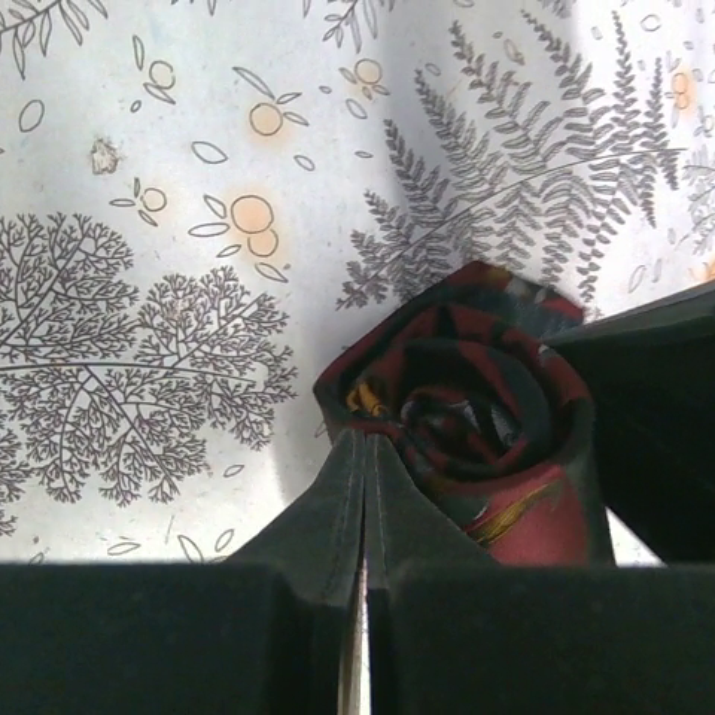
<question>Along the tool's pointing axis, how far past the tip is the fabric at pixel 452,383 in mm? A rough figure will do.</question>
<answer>17</answer>
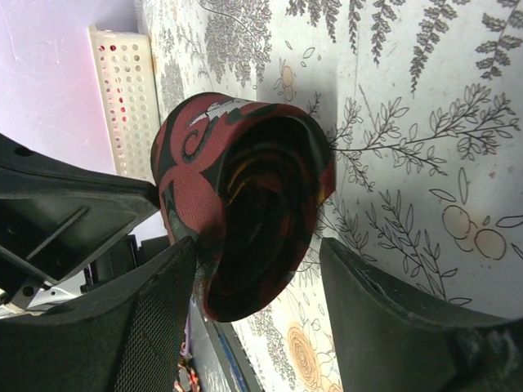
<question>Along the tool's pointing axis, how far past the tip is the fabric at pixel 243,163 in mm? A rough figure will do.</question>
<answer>21</answer>
